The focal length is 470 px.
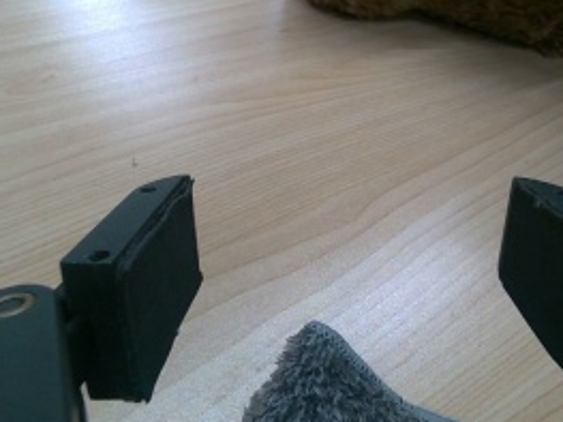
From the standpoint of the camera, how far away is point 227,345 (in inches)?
7.28

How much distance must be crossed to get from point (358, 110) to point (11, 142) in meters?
0.191

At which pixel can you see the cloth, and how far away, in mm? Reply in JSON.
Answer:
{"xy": [339, 416], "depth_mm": 144}

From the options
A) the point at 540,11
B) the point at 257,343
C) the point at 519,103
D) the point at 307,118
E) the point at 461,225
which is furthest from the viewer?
the point at 540,11

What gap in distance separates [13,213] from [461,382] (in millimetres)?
208

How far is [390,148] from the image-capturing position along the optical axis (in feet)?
0.871

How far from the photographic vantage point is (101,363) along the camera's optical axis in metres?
0.079

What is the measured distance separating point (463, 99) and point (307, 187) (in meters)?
0.139

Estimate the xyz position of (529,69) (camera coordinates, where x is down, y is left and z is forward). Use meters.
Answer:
(-0.107, -0.187, 0.335)

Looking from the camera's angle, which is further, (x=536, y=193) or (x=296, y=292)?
(x=296, y=292)

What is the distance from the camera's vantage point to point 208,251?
21.3 centimetres

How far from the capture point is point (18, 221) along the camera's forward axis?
8.60 inches

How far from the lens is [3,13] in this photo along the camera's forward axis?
1.079 feet

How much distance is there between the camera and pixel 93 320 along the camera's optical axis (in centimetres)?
7.7

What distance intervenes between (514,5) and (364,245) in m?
0.245

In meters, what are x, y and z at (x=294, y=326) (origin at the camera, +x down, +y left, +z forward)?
(0.048, -0.006, 0.191)

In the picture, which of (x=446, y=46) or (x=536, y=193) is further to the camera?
(x=446, y=46)

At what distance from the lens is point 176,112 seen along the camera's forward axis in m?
0.273
